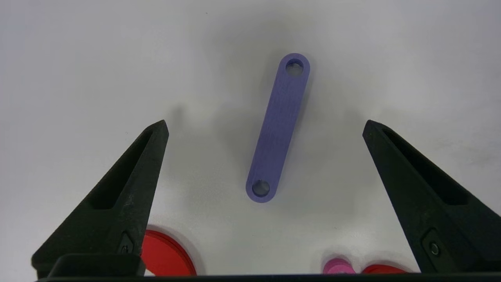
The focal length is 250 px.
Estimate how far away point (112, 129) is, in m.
0.163
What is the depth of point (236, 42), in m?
0.159
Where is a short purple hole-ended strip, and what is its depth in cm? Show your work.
Location: (277, 127)
Endpoints: (257, 202), (299, 53)
Span in the image = √((299 − 257)² + (202 − 53)²) = 155 px
True span ≈ 8.8 cm
Distance = focal length × true span / span in the image = 250 × 8.8 / 155 = 14.2 cm
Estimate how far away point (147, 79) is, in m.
0.163
